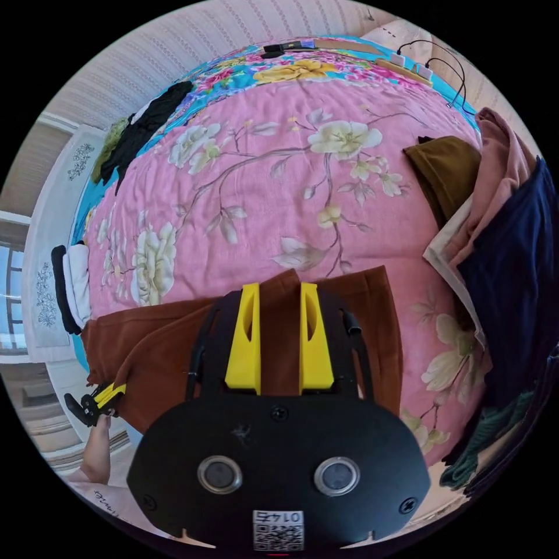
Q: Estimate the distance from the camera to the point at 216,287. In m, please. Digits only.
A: 0.168
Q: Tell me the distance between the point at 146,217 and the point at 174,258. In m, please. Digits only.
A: 0.127
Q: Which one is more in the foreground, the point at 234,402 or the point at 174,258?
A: point at 234,402
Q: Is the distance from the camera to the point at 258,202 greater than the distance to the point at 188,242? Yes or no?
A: No.
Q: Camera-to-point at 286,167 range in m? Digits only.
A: 0.149
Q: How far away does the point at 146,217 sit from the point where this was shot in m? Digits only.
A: 0.210
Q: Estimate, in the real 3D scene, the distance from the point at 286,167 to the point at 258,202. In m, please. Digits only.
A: 0.051
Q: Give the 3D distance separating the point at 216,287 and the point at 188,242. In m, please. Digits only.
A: 0.074
